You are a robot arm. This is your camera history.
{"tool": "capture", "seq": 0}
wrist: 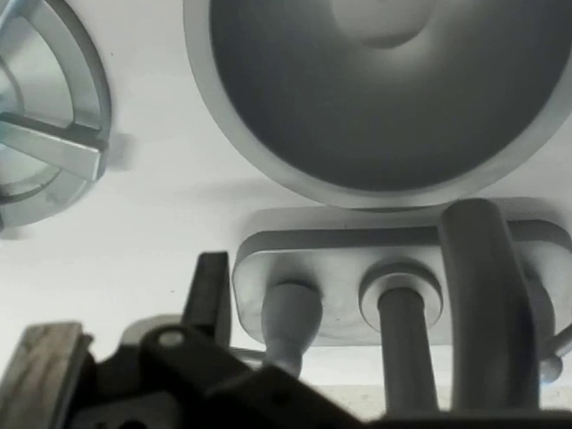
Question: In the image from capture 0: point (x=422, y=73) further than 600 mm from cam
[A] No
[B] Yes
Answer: A

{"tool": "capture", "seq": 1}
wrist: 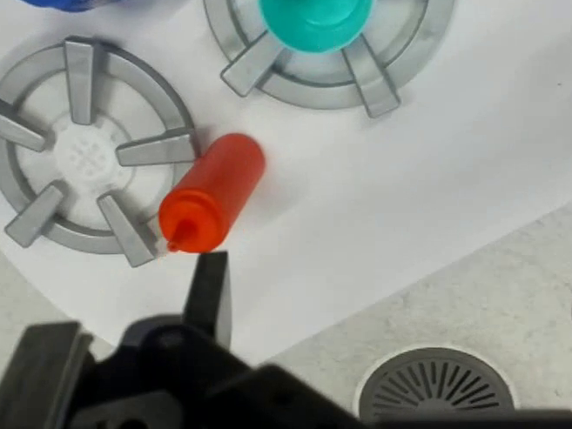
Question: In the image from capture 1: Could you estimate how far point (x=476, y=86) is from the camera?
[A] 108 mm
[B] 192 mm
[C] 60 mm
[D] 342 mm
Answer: D

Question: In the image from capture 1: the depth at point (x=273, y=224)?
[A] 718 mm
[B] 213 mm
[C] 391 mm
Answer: C

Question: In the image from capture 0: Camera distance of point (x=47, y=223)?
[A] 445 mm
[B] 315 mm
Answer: B

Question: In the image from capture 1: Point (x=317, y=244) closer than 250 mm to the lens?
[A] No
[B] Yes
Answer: A

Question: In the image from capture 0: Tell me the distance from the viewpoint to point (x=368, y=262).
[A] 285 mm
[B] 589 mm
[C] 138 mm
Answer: A

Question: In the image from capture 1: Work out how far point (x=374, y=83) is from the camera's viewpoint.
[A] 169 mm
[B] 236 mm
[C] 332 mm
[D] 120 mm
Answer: C

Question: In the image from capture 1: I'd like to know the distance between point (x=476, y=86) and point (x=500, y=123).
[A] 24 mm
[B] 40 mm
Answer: A

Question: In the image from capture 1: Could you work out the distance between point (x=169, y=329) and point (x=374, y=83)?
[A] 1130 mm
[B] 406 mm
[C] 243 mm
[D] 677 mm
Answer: C

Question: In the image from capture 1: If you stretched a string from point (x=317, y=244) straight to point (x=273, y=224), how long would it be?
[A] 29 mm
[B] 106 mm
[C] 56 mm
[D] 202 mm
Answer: A

